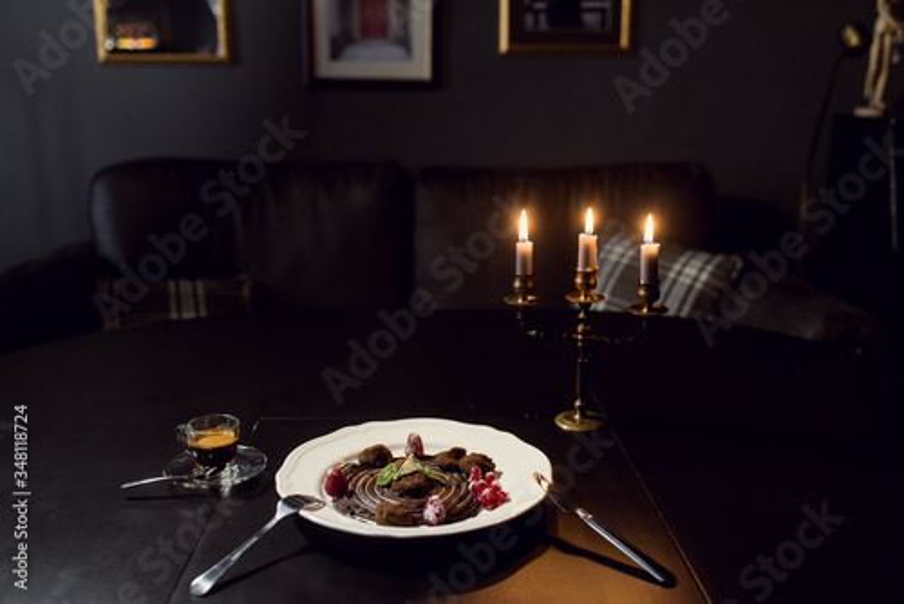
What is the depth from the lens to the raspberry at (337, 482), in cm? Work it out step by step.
Edge pixels: (336, 466), (336, 498)
Physical span parallel to the image plane ~ 3.7 cm
Apparent span = 498 - 466 = 32 px
Focal length ~ 800 px
Depth = focal length * physical span / apparent span = 800 * 3.7 / 32 = 92.5 cm
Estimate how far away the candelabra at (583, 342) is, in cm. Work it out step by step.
Edge pixels: (584, 271), (584, 432)
Physical span parallel to the image plane ~ 23.9 cm
Apparent span = 432 - 271 = 161 px
Depth = focal length * physical span / apparent span = 800 * 23.9 / 161 = 118.8 cm
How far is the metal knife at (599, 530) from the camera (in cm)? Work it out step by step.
Edge pixels: (534, 478), (669, 583)
Physical span parallel to the image plane ~ 19.4 cm
Apparent span = sqrt((669 - 534)**2 + (583 - 478)**2) = 171 px
Depth = focal length * physical span / apparent span = 800 * 19.4 / 171 = 90.8 cm
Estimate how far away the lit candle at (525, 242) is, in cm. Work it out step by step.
Edge pixels: (525, 209), (523, 276)
Physical span parallel to the image plane ~ 9.8 cm
Apparent span = sqrt((525 - 523)**2 + (276 - 209)**2) = 67 px
Depth = focal length * physical span / apparent span = 800 * 9.8 / 67 = 117.0 cm
